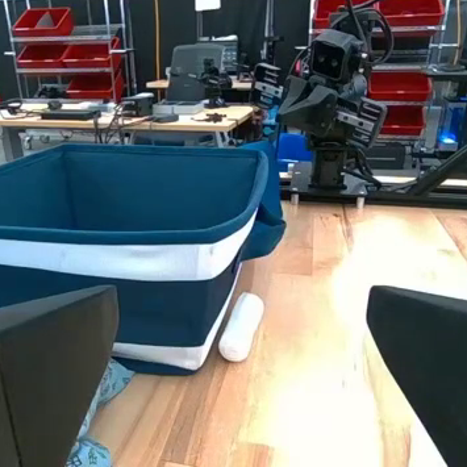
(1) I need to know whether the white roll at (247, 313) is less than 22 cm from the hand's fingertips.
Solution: No.
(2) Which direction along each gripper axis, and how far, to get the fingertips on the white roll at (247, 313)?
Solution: 2.5 cm to the right, 14.7 cm down and 24.6 cm forward.
